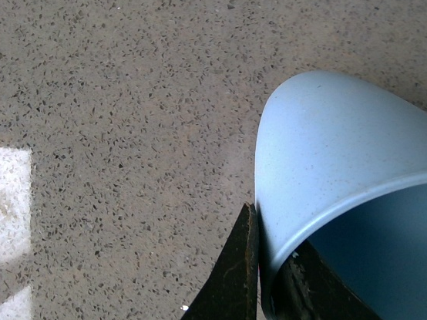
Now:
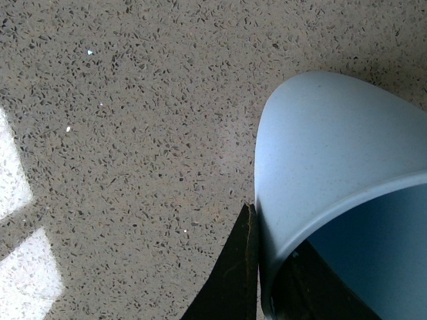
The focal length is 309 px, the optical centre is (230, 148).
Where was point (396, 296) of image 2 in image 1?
moved
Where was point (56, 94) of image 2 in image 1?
hidden
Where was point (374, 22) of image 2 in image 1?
out of view
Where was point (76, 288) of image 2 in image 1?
out of view
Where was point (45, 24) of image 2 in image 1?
hidden
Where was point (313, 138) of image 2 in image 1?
moved
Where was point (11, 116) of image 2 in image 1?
hidden
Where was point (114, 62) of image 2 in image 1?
hidden
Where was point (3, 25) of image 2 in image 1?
hidden
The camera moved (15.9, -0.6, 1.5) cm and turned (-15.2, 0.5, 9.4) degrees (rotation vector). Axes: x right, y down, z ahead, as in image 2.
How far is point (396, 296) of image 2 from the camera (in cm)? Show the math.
In image 1: it moved, so can't triangulate
Depth by eye ≈ 11.4 cm
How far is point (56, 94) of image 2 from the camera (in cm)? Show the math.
In image 1: hidden, so can't triangulate
Depth by eye ≈ 17.5 cm
